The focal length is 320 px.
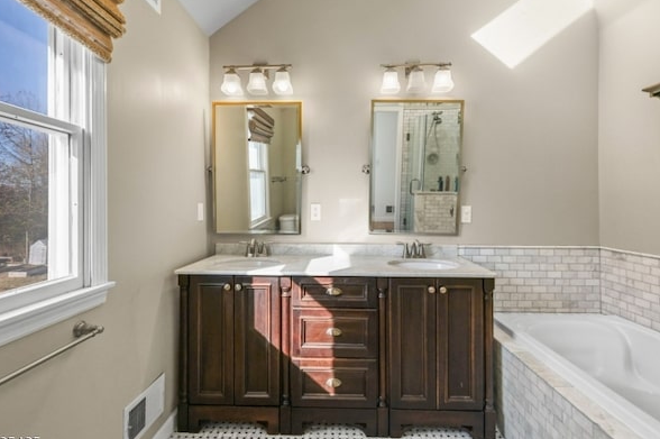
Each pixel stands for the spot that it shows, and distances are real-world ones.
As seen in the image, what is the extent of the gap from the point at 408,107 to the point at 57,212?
2030mm

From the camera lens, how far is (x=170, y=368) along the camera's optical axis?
187cm

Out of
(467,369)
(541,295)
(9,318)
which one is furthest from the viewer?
(541,295)

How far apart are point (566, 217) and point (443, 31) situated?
1.57 metres

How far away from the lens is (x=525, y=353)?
1718 mm

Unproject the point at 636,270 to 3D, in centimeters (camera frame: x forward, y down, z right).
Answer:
(197, 31, 191)

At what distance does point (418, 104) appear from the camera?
226 cm

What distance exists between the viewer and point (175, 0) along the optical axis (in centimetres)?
187

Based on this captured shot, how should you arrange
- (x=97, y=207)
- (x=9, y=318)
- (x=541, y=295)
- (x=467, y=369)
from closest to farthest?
(x=9, y=318) < (x=97, y=207) < (x=467, y=369) < (x=541, y=295)

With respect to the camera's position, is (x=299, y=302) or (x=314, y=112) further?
(x=314, y=112)

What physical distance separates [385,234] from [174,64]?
1708 millimetres

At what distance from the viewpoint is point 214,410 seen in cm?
187

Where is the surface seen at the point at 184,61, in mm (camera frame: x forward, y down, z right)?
(2001, -978, -895)

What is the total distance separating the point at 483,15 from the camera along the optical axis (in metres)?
2.23

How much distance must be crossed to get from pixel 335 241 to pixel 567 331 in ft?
5.38

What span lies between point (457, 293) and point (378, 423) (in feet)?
2.76

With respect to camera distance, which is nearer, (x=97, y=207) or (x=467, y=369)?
(x=97, y=207)

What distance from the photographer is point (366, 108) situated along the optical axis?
7.56 feet

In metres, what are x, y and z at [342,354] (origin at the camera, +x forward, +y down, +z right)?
(1.82, 0.75, 0.07)

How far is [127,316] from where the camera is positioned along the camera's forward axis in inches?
58.8

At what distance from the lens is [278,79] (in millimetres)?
2241

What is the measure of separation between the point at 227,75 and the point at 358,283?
1695 mm

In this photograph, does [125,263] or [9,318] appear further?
[125,263]
